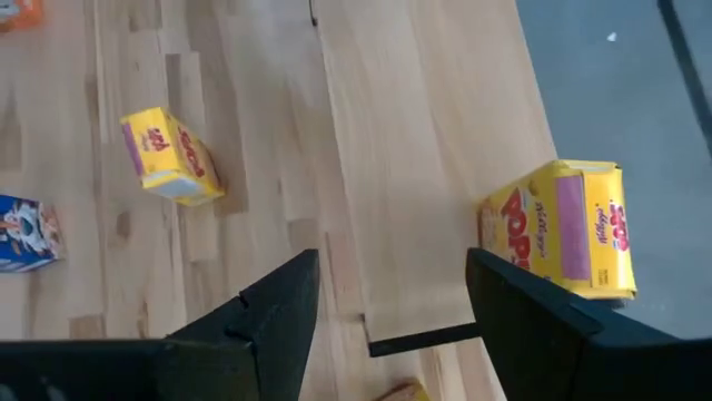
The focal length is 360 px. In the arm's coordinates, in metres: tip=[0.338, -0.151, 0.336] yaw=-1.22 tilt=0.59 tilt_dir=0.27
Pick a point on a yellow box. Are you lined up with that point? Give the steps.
Yellow box: at (562, 227)
Going straight down, the gripper lands at: (363, 276)
Offset right in the picture ≈ 0.100 m
Offset up in the picture ≈ 0.022 m
Picture right, in the arm's axes = (cos(yaw), sin(yaw)) = (cos(-1.22), sin(-1.22)) = (0.344, -0.939)
Picture up, in the arm's axes = (-sin(yaw), cos(yaw)) = (0.939, 0.344)
Move = offset right × picture right + offset up × picture up = 0.100 × (0.344, -0.939) + 0.022 × (0.939, 0.344) = (0.055, -0.086) m
Target = tip + move = (0.338, -0.151) + (0.055, -0.086) = (0.393, -0.237) m
Distance to move = √(0.055² + (-0.086)²) = 0.102 m
Lined up (within 0.02 m)? 0.102 ≥ 0.02, so no
